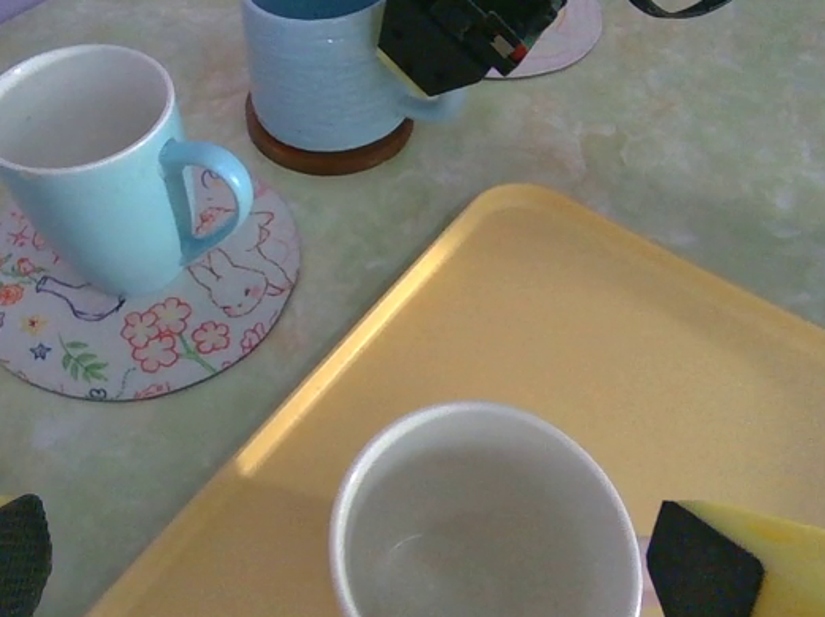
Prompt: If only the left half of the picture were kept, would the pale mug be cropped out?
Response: no

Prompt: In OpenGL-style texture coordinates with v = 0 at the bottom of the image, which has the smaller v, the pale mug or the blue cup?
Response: the pale mug

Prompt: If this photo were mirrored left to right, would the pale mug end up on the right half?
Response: yes

